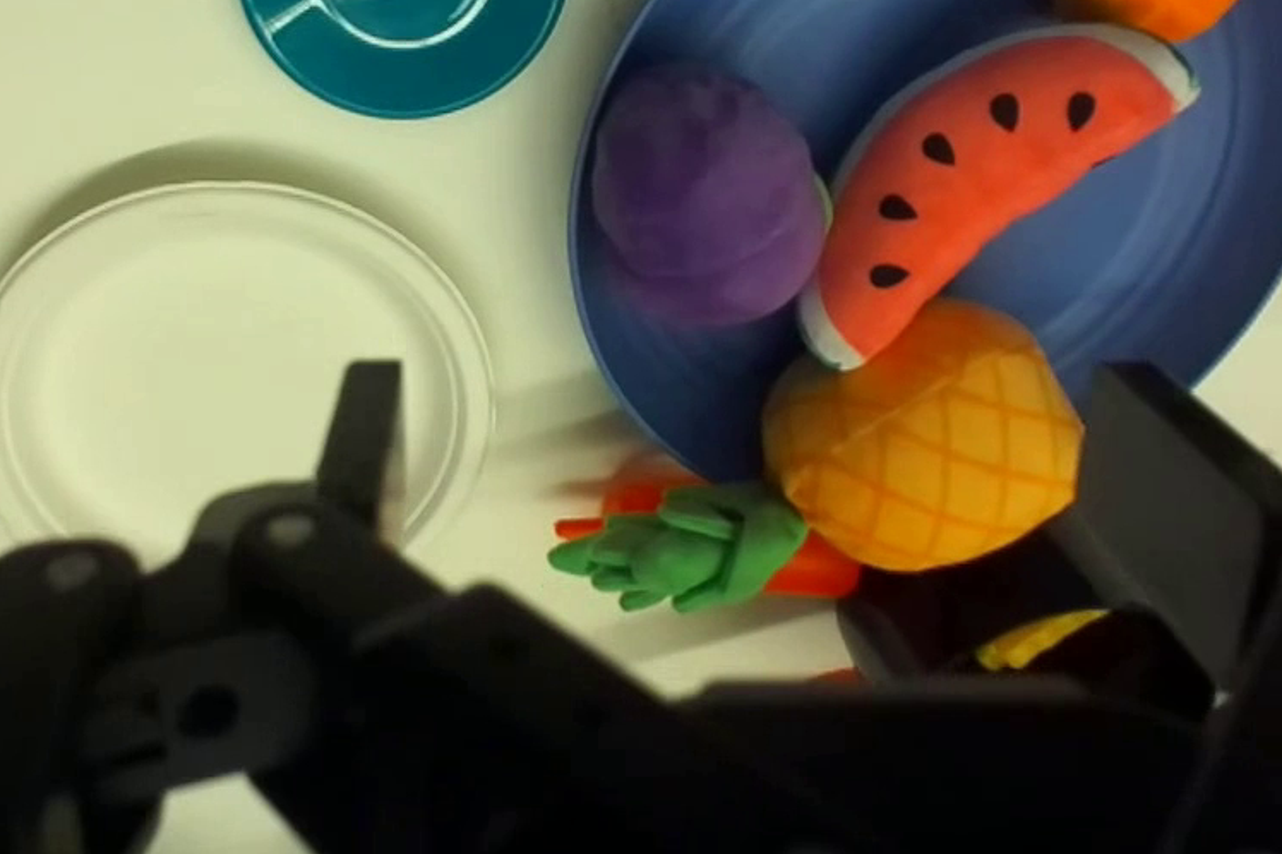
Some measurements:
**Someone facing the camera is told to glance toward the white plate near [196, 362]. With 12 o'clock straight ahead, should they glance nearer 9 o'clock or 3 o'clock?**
3 o'clock

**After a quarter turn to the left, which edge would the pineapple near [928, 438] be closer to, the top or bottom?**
top

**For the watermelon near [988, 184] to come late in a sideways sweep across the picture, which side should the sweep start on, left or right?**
left

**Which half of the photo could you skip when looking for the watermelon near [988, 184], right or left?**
left

